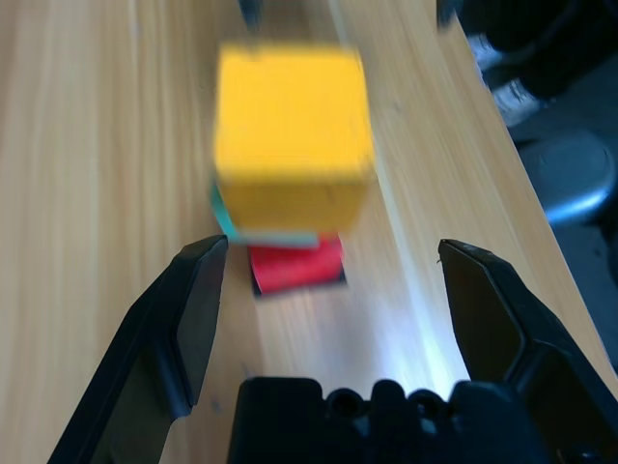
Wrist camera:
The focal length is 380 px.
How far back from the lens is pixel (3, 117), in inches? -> 8.8 in
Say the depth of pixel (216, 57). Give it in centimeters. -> 25.1 cm
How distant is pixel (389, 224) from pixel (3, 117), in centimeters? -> 23.6 cm
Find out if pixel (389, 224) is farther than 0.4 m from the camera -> no
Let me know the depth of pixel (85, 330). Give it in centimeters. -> 17.9 cm
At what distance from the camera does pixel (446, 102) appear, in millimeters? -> 244 mm
